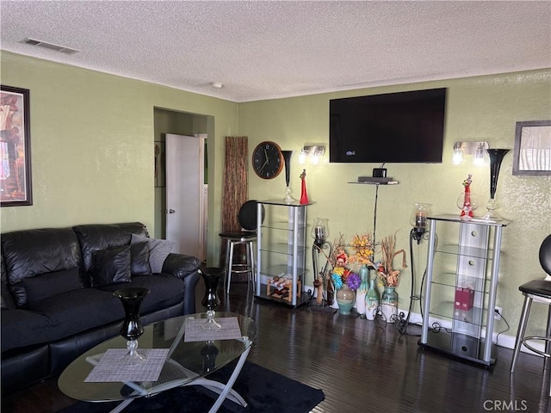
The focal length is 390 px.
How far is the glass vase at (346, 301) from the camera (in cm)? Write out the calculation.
Edges: (345, 284), (345, 315)
Physical span ≈ 33.4 cm
Span in pixels = 315 - 284 = 31 px
Distance from the camera = focal length * physical span / span in pixels = 390 * 33.4 / 31 = 420.2 cm
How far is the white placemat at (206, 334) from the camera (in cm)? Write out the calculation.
Edges: (184, 331), (240, 328)
Physical span ≈ 36.2 cm
Span in pixels = sqrt((240 - 184)^2 + (331 - 328)^2) = 56 px
Distance from the camera = focal length * physical span / span in pixels = 390 * 36.2 / 56 = 252.1 cm
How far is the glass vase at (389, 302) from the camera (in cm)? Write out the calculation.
Edges: (389, 286), (389, 323)
Physical span ≈ 37.6 cm
Span in pixels = 323 - 286 = 37 px
Distance from the camera = focal length * physical span / span in pixels = 390 * 37.6 / 37 = 396.3 cm
